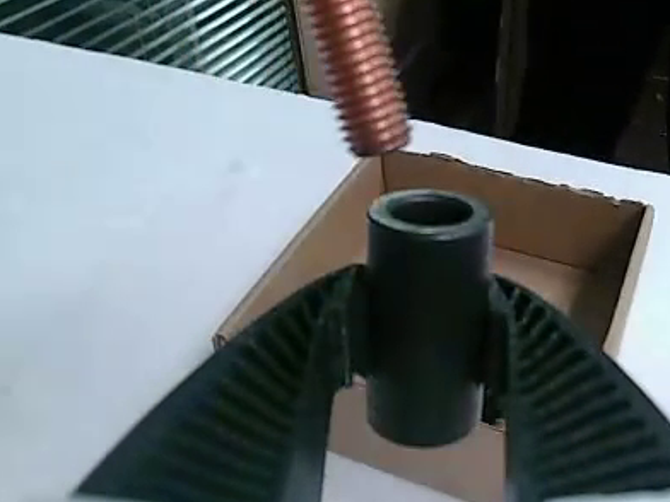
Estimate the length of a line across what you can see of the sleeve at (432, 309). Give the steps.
Actual span ≈ 4.5 cm
Endpoints: (424, 449), (440, 191)
Span in the image = √((440 − 424)² + (449 − 191)²) = 258 px
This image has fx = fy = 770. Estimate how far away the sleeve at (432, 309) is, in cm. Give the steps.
Distance = focal length × actual span ÷ span in the image = 770 × 4.5 ÷ 258 = 13.4 cm
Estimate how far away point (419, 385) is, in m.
0.13
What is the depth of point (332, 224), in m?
0.38
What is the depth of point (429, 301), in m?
0.12
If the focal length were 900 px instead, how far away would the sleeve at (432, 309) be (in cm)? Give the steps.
Distance = focal length × actual span ÷ span in the image = 900 × 4.5 ÷ 258 = 15.7 cm
